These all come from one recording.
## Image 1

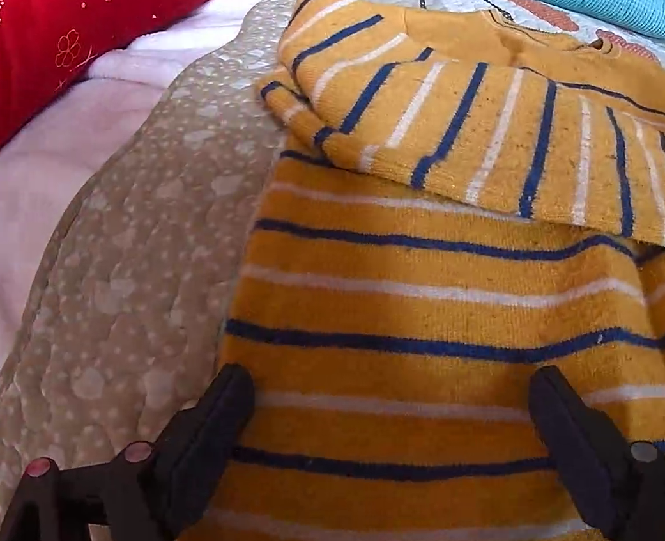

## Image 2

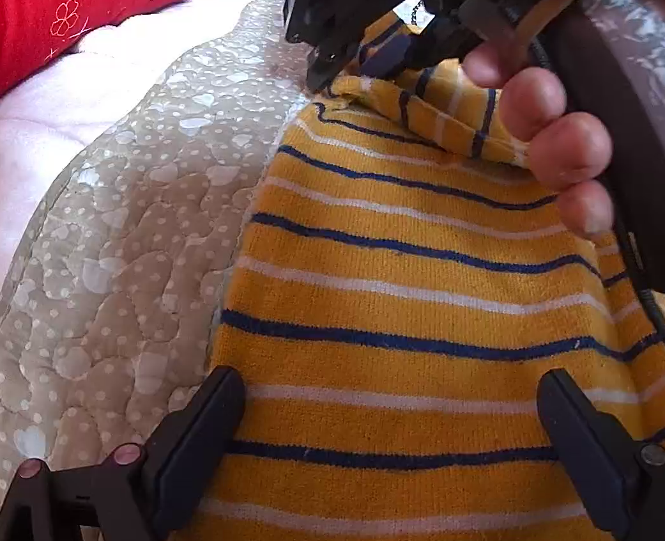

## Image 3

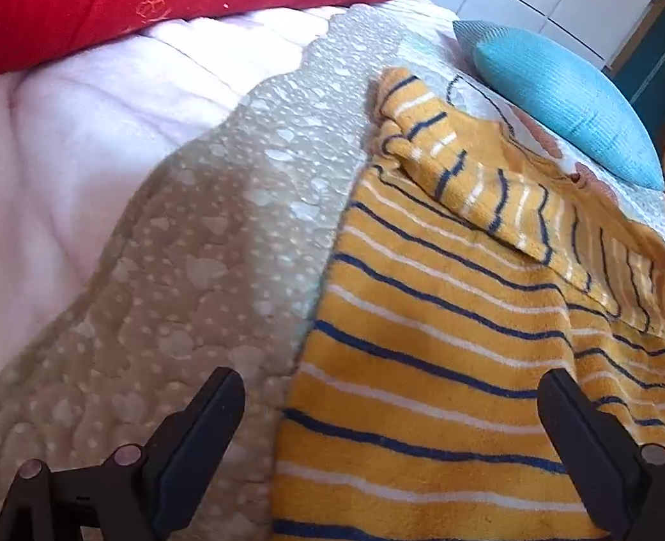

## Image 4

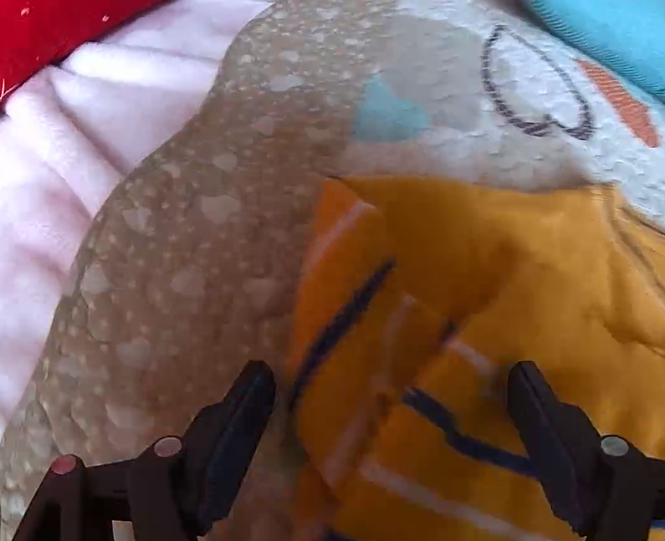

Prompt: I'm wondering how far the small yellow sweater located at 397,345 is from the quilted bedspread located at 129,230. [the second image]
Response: 4.4 in

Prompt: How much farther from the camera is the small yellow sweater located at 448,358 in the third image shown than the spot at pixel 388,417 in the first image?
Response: 2.7 in

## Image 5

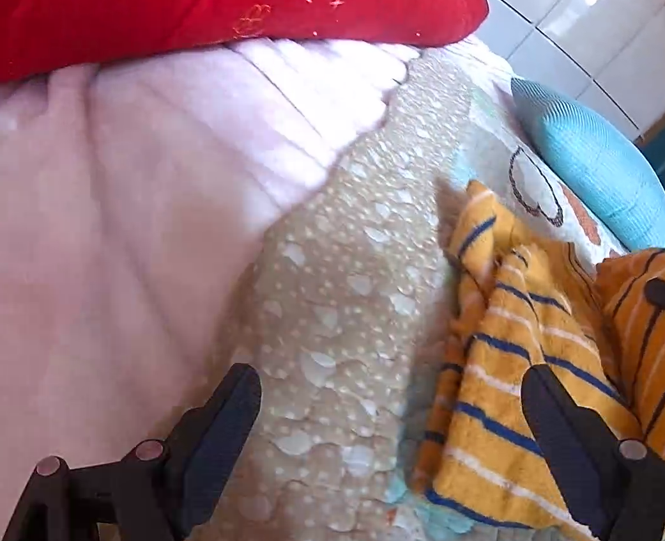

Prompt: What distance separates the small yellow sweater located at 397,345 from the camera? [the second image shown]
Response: 4.9 in

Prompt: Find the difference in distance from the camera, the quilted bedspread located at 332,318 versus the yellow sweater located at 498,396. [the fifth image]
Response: 1.0 in

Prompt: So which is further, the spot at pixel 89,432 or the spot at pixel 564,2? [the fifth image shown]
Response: the spot at pixel 564,2

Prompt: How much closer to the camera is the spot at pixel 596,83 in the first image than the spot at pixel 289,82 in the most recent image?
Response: 3.1 in

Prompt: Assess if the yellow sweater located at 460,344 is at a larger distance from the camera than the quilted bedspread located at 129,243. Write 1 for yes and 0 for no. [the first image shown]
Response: 0

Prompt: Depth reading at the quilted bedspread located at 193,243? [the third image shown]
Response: 6.7 in

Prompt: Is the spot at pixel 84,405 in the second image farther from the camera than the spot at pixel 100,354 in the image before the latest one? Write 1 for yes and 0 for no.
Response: 0

